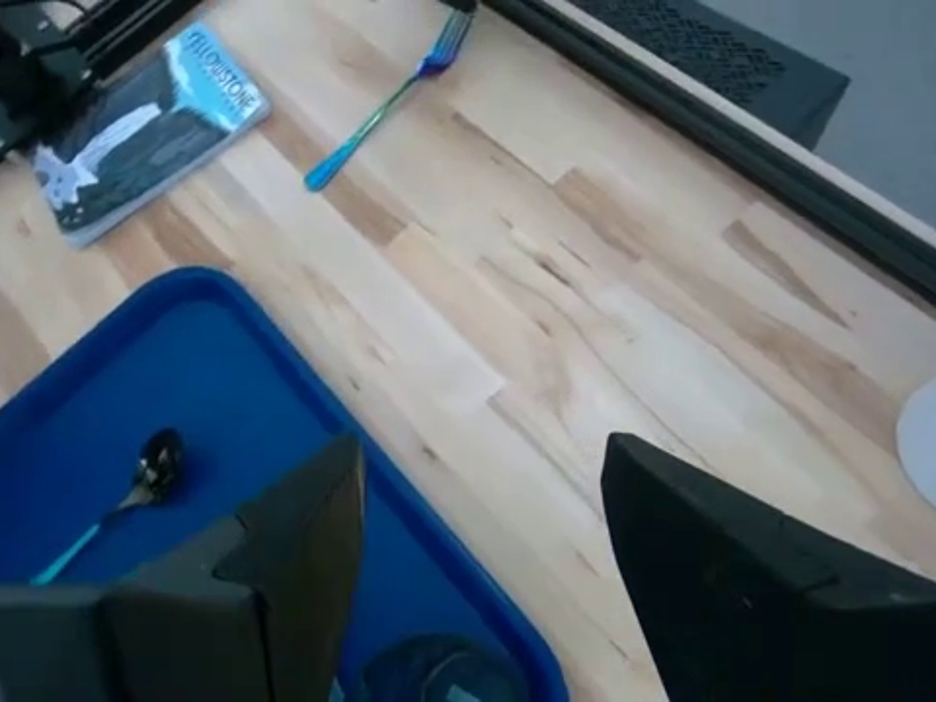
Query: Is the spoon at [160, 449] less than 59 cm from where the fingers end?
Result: yes
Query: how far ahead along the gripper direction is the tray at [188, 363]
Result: 37.4 cm
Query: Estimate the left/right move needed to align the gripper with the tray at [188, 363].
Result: 20.4 cm left
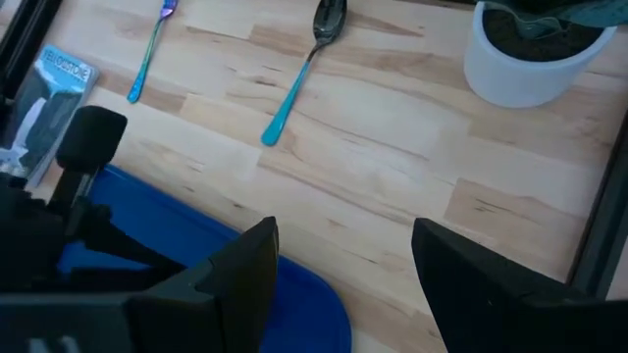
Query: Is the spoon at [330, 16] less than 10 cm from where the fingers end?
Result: no
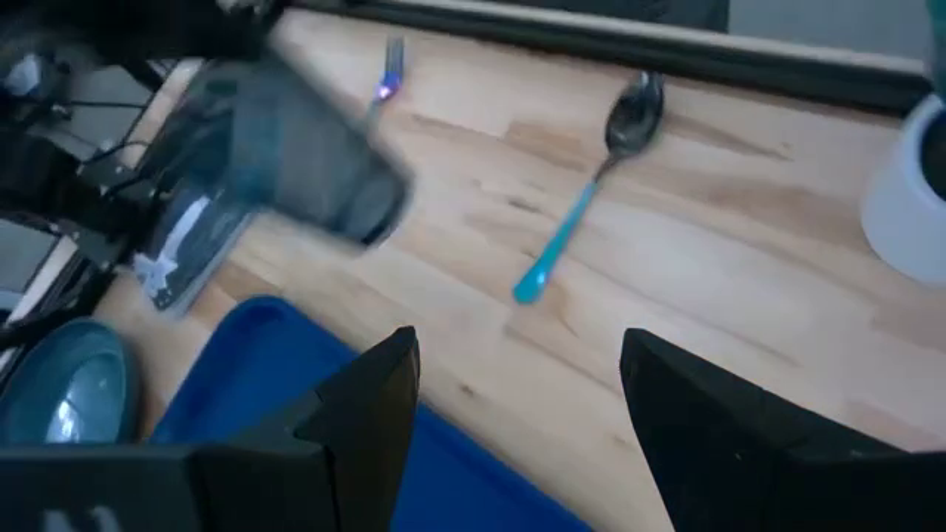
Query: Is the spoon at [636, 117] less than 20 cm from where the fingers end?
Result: no
